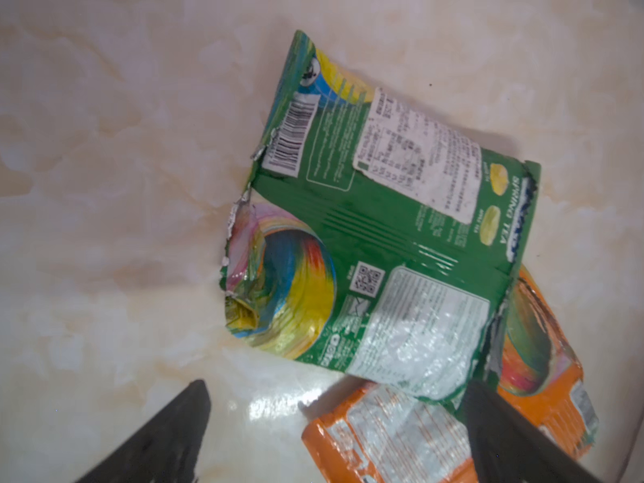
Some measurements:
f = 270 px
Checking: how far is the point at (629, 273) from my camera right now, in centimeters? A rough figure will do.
18 centimeters from the camera.
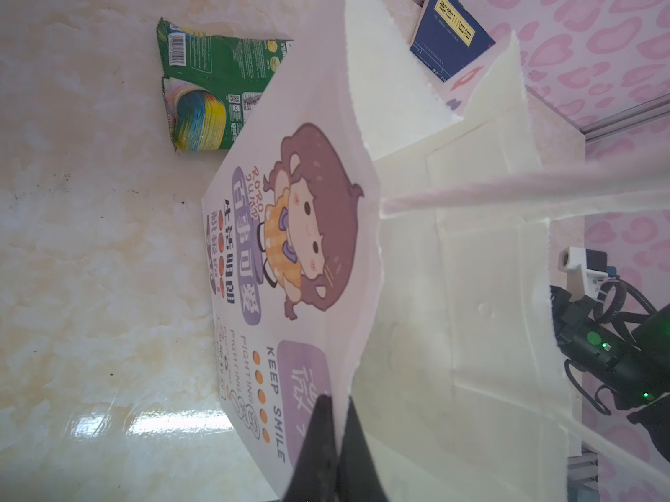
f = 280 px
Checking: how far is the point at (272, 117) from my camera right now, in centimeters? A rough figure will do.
12 centimeters from the camera.
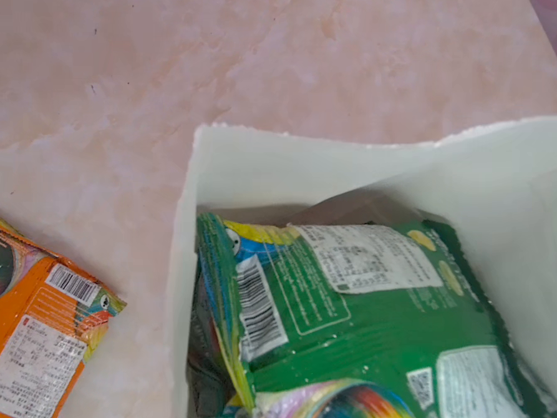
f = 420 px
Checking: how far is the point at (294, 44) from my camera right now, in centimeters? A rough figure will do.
40 centimeters from the camera.
